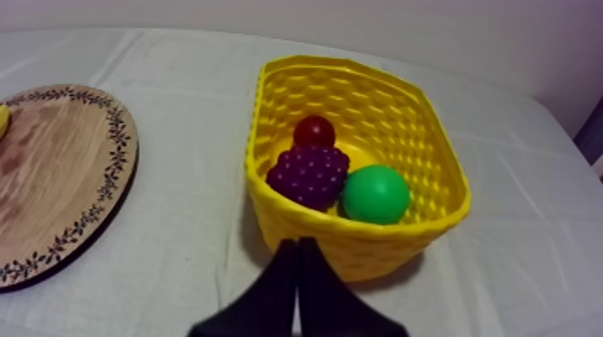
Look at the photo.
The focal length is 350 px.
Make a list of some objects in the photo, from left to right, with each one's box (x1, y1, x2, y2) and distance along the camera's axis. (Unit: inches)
- round wooden board: [0, 85, 138, 292], 12.8 in
- yellow plastic basket: [245, 56, 471, 281], 16.0 in
- purple toy grapes: [267, 145, 349, 212], 12.6 in
- red ball: [293, 116, 336, 146], 15.2 in
- green ball: [343, 165, 410, 224], 12.5 in

